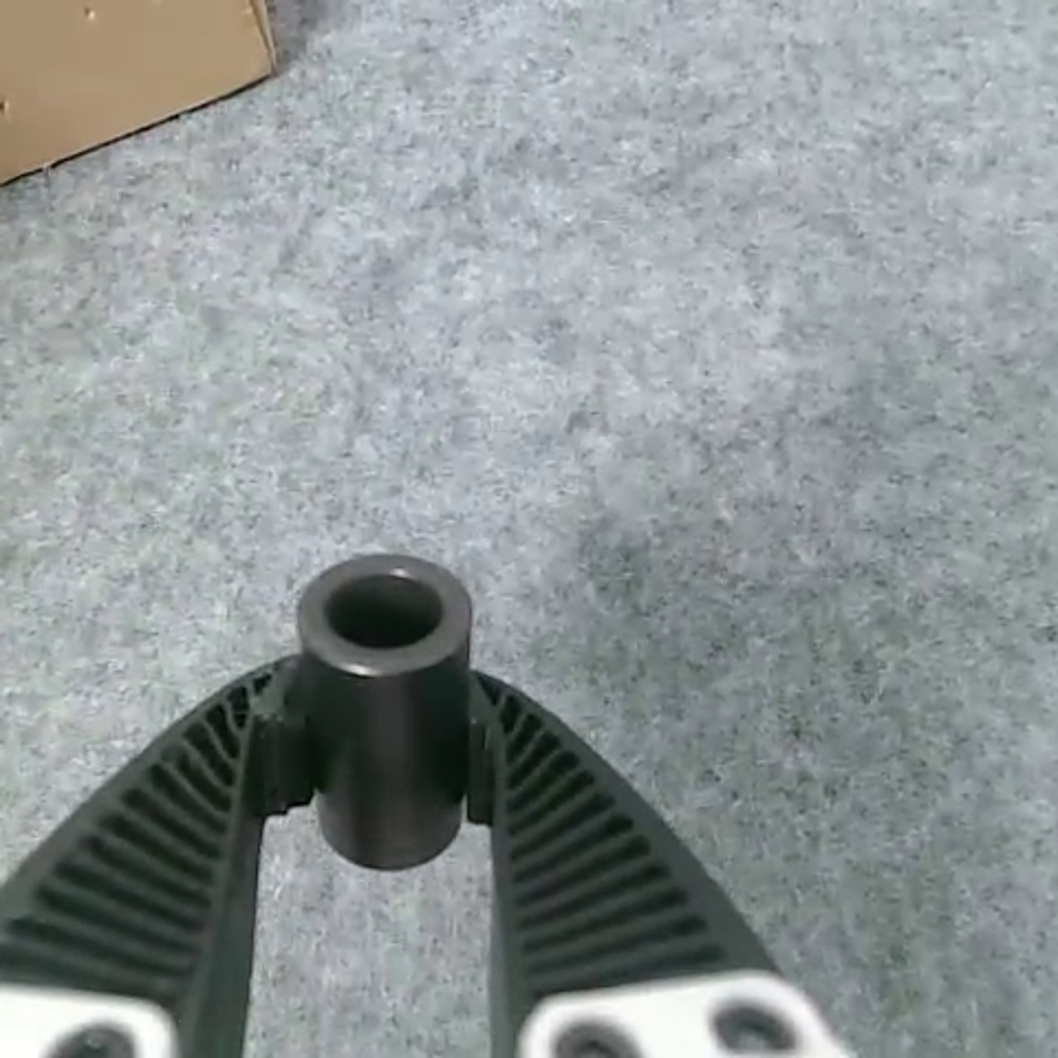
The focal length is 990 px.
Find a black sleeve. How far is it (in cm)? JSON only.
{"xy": [382, 706], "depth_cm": 11.1}
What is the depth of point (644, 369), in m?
0.236
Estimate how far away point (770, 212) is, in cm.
24.7
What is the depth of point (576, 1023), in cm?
7.5
